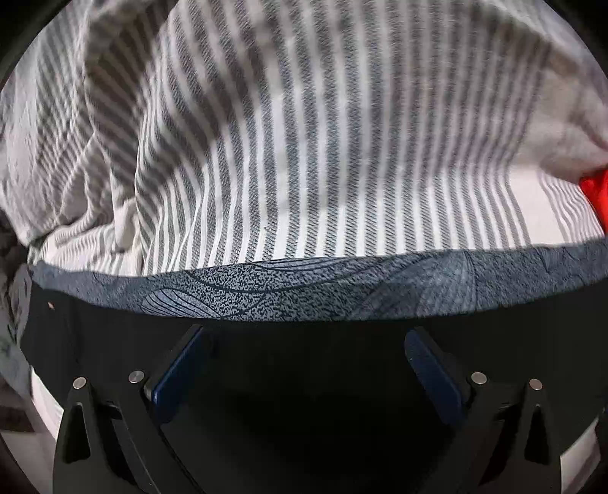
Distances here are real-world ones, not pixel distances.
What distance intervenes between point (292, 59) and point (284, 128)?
0.149 feet

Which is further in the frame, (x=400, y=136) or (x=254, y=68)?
(x=400, y=136)

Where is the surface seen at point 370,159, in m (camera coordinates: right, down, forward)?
(0.044, -0.067, 0.143)

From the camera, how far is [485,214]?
0.14m

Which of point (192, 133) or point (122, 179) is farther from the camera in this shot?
point (122, 179)

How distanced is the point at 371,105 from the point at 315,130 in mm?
38

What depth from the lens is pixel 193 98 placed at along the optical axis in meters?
0.12

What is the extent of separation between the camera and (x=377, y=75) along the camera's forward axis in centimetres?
10.0

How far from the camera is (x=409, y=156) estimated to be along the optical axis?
142 mm

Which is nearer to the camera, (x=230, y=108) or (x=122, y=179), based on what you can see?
(x=230, y=108)

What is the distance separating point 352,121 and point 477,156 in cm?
10.7

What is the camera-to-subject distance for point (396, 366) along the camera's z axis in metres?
0.12

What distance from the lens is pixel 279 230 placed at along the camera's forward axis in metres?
0.17

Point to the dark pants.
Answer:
(304,380)

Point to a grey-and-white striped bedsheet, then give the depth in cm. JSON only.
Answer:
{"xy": [304, 133], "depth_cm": 13.0}

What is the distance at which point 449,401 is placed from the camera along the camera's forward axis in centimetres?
6.3

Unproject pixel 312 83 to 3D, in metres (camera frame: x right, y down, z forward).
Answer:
(0.004, -0.101, 0.107)

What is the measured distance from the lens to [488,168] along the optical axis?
0.465 feet

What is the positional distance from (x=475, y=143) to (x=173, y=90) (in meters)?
0.22
